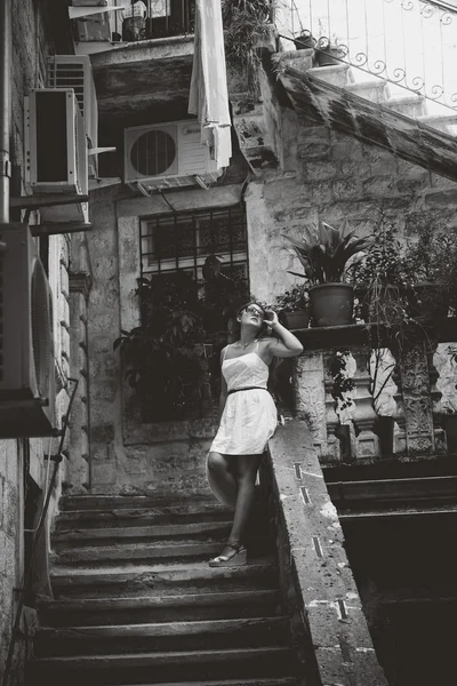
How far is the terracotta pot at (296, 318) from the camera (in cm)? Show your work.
Edges: (279, 318), (309, 318)
Actual size ≈ 22.7 cm
Apparent size = 309 - 279 = 30 px
Focal length ≈ 1210 px
Depth = focal length × actual size / apparent size = 1210 × 22.7 / 30 = 915.6 cm
